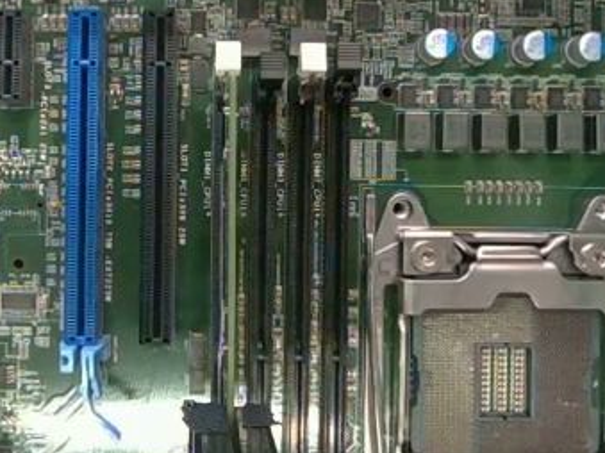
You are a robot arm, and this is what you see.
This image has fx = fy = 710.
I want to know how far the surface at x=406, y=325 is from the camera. Approximately 20.1 cm
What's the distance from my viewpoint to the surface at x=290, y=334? Approximately 19.9 cm
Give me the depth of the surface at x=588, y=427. Approximately 21.1 cm
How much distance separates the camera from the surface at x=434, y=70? Approximately 20.0 cm
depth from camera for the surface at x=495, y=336 Approximately 20.5 cm
